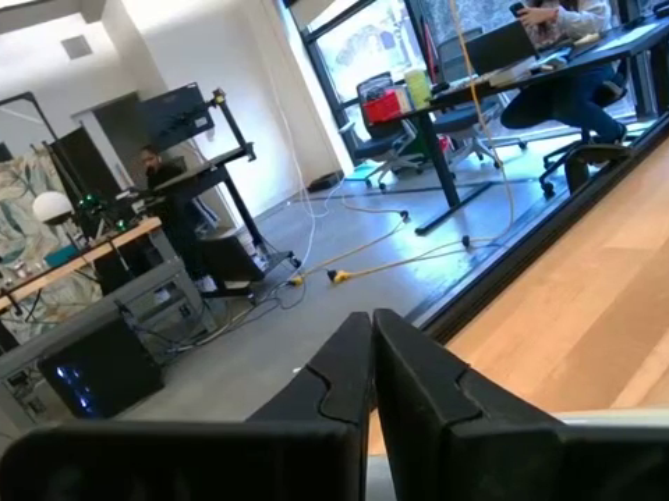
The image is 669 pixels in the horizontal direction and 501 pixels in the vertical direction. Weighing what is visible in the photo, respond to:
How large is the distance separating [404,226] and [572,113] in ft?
3.844

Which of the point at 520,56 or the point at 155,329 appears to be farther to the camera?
the point at 155,329

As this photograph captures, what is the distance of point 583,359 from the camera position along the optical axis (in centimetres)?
32.7

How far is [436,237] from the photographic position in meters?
2.706

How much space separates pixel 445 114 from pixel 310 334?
1.896m

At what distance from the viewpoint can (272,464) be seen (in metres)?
0.035

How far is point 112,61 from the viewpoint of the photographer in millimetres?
3850

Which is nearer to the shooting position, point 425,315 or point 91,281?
point 425,315

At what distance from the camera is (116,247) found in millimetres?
1975

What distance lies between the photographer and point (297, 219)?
433.7cm

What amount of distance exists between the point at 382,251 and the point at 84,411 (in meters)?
1.841

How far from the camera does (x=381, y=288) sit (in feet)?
7.875

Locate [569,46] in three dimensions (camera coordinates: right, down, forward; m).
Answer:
(1.062, -0.925, 2.076)

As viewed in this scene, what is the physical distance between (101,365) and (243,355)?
0.676 meters

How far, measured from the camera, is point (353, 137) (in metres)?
4.444

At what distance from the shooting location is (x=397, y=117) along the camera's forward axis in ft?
8.689

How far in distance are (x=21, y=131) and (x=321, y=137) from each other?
2546 mm

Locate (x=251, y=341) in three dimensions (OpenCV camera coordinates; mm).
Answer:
(-454, 498, 2442)

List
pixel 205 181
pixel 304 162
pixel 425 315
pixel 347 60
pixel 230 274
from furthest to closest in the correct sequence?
pixel 304 162 > pixel 347 60 > pixel 230 274 > pixel 205 181 > pixel 425 315

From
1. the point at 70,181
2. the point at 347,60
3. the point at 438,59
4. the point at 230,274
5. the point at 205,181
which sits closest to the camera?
the point at 70,181

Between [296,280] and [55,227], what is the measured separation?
141.8 cm

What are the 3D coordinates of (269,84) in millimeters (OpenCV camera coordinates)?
(-638, -1632, 4410)

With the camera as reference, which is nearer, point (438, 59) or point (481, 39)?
point (481, 39)
